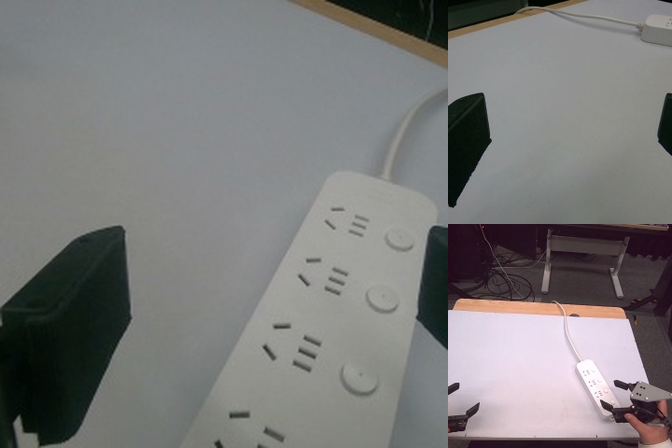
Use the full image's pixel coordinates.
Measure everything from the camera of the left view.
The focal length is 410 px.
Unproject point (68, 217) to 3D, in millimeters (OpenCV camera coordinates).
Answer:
(-98, -4, 257)

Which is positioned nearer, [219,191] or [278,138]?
[219,191]

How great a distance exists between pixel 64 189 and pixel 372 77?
0.315 metres

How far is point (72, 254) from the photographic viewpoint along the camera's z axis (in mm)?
83

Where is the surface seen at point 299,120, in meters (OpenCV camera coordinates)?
(0.065, -0.089, 0.346)

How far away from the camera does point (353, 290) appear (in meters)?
0.190

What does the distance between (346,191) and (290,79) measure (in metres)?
0.200

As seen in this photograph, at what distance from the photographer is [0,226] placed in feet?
0.816

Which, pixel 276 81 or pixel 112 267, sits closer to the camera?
pixel 112 267

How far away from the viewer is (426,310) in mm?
96

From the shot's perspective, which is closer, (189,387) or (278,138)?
(189,387)

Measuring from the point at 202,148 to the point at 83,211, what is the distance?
10.3 cm

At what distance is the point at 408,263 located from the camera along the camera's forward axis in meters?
0.202

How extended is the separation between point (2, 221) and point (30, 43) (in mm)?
263

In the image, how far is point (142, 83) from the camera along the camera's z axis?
379 mm

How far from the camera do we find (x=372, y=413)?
15.1 centimetres

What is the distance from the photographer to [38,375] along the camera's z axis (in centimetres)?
6.6
